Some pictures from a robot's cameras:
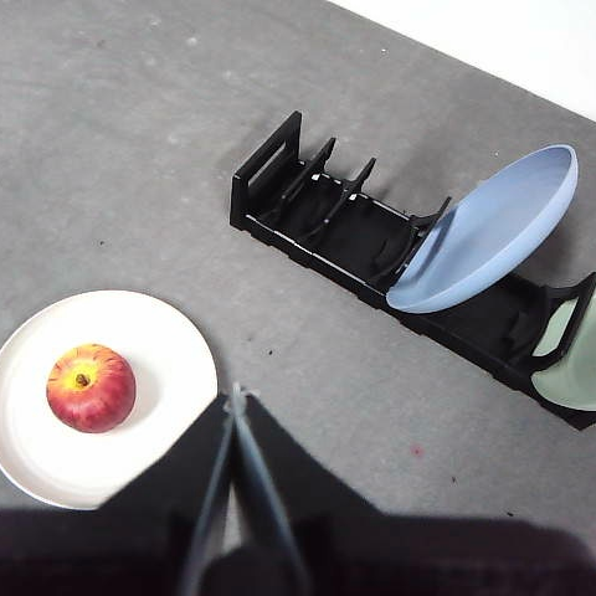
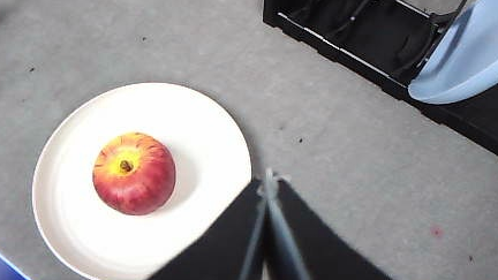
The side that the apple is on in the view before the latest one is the left.
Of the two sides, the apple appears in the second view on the left.
